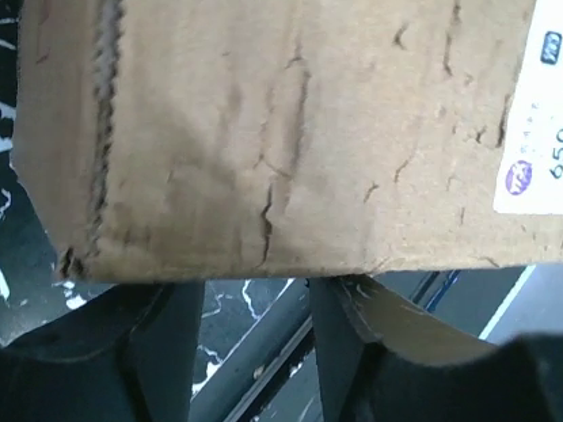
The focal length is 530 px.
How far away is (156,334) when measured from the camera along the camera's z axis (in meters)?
0.088

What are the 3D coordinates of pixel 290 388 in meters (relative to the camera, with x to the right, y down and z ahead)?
(0.006, 0.110, 0.337)

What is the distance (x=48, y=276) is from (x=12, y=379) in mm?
227

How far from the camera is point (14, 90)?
22.7cm

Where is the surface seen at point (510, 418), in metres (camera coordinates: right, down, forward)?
(0.018, 0.016, 0.042)

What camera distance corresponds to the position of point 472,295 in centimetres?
40.2

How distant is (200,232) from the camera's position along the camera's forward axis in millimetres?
81

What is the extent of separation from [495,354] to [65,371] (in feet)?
0.126

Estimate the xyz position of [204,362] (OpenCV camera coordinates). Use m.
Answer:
(-0.044, 0.085, 0.303)

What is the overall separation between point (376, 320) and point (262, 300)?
234mm

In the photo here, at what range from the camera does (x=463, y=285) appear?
1.296 ft

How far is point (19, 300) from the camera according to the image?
24.8cm

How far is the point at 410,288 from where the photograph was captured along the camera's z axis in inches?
14.70

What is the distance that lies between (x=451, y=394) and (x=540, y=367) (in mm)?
13

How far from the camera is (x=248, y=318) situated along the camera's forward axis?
1.030ft

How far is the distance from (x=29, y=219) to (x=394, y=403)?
22.2 cm

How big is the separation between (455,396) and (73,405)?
0.037 metres

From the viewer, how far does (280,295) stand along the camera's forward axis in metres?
0.324
